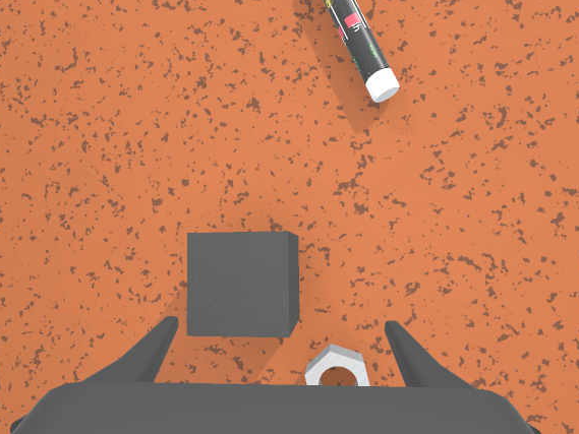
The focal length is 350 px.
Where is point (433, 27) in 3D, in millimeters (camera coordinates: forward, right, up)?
(212, 85, 111)

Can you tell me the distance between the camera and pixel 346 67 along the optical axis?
216mm

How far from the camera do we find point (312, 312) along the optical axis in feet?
0.667

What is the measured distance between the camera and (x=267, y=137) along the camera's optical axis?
21.8 cm

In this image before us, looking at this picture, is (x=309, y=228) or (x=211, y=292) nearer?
(x=211, y=292)

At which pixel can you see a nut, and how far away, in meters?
(333, 359), 0.183 meters

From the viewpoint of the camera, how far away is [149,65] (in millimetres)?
233

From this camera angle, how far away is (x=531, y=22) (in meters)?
0.205

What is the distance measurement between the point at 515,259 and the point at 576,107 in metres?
0.091

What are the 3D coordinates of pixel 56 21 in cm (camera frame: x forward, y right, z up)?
(24.5, -15.8, 13.1)

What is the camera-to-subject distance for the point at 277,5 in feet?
0.742

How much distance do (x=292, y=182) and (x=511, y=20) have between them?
0.510ft

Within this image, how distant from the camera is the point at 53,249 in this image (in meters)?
0.228

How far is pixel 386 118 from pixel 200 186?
119 mm

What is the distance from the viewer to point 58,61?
0.793ft

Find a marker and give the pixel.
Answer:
(353, 28)

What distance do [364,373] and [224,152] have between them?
5.92 inches

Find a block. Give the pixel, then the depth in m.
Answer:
(242, 284), 0.162 m
